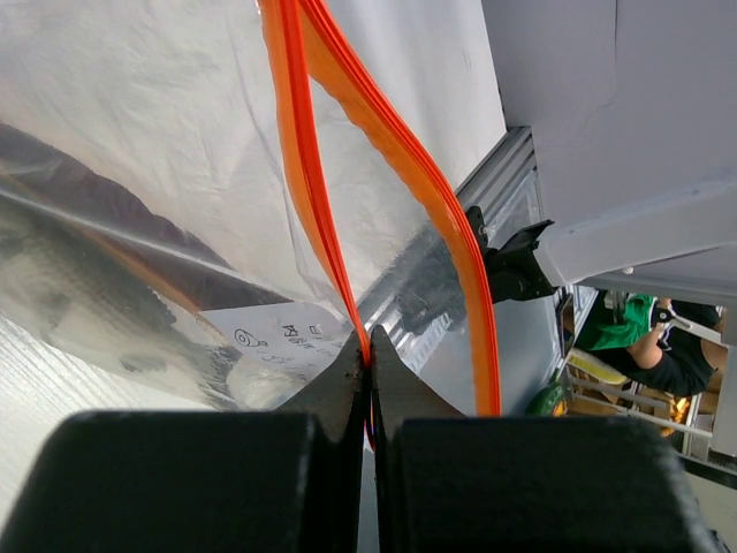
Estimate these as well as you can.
Between pixel <31, 425> and pixel <362, 58>, the one that comes first in depth is pixel <31, 425>.
Along the camera's viewing axis, pixel <633, 255> is 17 in out.
The straight-line distance between pixel <31, 425> and pixel <423, 295> is 16 in.
The distance from the camera to pixel <598, 340> comes out to 56 in.
The camera depth at pixel <686, 453> is 130 in.
Pixel <362, 58> lies at a distance from pixel <700, 91> of about 18 in.
The camera depth at pixel <423, 295> is 22 in.
